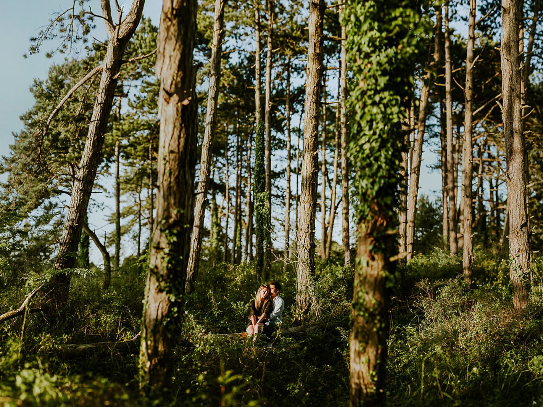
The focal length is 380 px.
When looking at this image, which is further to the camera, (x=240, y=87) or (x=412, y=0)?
(x=240, y=87)

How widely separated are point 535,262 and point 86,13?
48.3 ft

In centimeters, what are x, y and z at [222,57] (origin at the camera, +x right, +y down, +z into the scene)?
(-237, -708, 1809)

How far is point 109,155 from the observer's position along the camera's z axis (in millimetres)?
20777

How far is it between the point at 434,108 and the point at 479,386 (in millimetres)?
20369

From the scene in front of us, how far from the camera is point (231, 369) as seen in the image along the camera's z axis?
5939 mm

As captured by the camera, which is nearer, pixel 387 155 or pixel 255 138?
pixel 387 155

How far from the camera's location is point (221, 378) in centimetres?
352

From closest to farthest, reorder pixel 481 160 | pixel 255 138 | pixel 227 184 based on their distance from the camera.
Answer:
pixel 255 138
pixel 481 160
pixel 227 184

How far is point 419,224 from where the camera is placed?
26459mm

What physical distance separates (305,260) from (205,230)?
21.1 meters

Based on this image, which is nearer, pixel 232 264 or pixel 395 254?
pixel 395 254

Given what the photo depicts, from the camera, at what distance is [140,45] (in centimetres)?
1652

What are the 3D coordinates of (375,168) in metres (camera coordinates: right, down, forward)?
(1.25, -0.43, 4.55)

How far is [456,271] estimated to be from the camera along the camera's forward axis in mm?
12859

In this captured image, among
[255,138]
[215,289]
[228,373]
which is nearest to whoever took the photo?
[228,373]

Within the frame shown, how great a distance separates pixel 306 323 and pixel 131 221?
72.1ft

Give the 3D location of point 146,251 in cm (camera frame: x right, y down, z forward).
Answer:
(-421, 160, 1253)

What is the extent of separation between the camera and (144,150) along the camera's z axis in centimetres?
2019

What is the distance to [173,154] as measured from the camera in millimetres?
4682

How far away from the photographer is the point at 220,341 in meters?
6.45

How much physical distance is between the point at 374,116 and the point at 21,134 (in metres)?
19.7

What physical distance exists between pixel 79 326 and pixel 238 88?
15.9 meters
